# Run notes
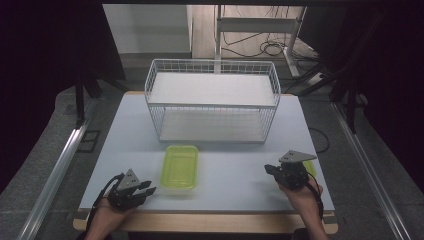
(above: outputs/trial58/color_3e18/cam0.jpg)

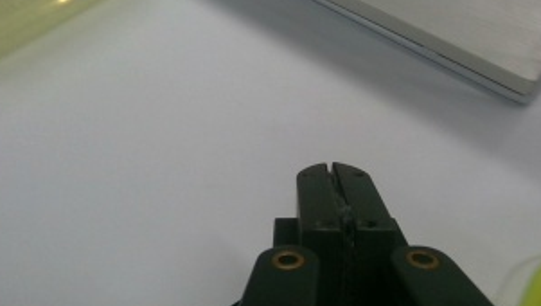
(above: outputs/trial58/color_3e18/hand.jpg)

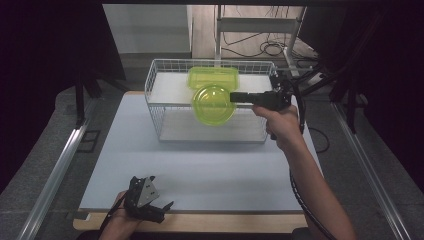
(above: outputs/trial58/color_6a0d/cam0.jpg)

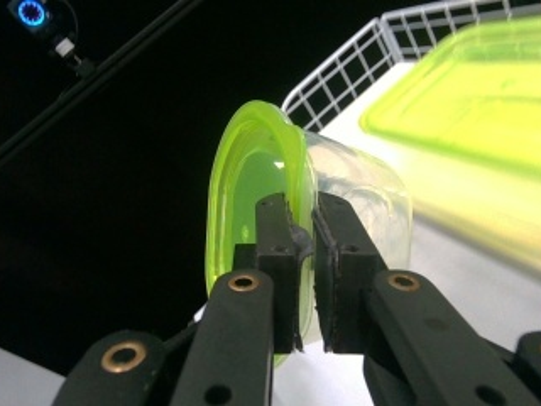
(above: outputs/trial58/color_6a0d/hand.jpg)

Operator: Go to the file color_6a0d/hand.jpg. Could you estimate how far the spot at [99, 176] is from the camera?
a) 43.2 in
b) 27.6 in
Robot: a
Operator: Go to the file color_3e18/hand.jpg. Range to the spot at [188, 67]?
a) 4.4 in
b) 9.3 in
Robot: b
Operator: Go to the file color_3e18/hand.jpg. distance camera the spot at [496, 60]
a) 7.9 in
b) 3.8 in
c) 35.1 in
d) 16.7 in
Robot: a
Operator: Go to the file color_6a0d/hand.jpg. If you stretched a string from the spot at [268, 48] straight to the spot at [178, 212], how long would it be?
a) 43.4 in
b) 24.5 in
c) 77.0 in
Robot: b
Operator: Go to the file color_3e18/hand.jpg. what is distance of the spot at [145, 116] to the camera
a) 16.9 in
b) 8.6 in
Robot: b
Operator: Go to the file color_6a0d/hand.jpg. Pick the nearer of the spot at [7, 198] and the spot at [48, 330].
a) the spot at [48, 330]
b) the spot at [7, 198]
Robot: b
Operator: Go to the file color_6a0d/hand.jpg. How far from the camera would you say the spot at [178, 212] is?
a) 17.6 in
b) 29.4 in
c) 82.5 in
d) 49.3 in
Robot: d
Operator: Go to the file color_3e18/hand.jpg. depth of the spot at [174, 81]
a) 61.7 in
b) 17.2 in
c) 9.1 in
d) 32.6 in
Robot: c
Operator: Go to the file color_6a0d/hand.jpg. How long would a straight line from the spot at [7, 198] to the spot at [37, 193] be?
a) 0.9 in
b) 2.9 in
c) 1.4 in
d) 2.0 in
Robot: b
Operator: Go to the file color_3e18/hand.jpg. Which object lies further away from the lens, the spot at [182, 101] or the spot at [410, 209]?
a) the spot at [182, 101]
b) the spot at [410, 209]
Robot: a
